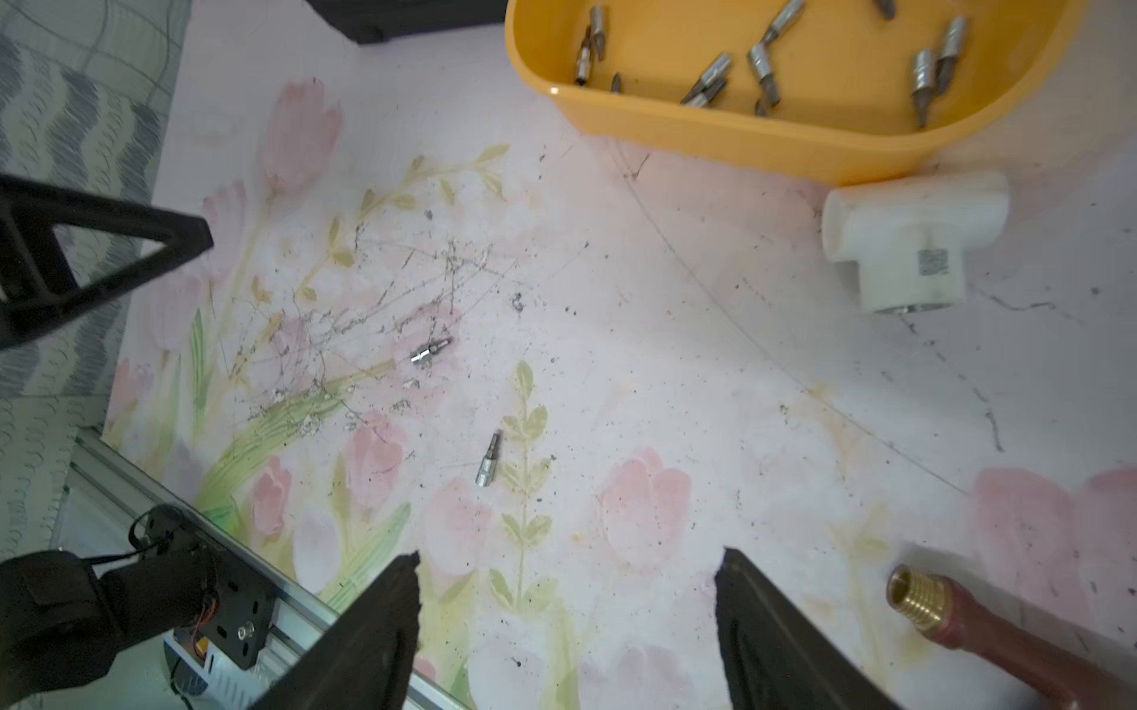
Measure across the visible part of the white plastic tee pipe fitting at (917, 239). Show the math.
Physical span ≈ 5.6 cm
Edges: (912, 177), (923, 310)
Apparent span = √((923 − 912)² + (310 − 177)²) = 133 px
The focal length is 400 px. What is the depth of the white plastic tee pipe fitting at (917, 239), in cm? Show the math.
Depth = focal length × physical span ÷ apparent span = 400 × 5.6 ÷ 133 = 16.8 cm
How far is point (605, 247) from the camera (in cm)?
26.6
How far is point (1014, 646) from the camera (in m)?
0.16
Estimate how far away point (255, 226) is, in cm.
40.5
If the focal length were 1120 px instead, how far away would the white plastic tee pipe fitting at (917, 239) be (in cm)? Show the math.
Depth = focal length × physical span ÷ apparent span = 1120 × 5.6 ÷ 133 = 47.2 cm
